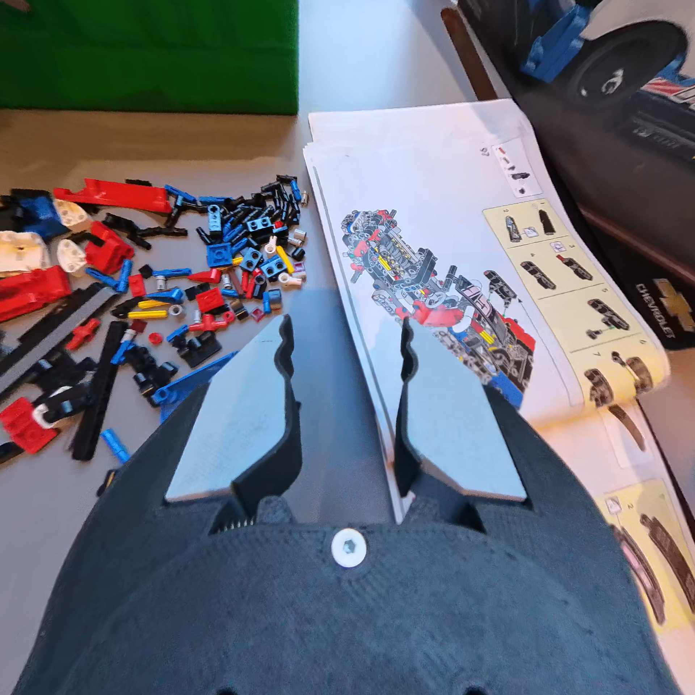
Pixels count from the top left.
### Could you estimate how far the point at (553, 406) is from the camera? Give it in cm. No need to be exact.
18 centimeters

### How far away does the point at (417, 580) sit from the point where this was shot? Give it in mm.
46 millimeters

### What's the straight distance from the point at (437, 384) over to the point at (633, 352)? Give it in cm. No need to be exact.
18 centimeters

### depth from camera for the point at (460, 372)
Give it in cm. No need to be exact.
10 centimeters

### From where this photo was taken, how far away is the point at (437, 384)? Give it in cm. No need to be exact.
9 centimeters

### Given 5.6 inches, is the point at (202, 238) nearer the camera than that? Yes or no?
no

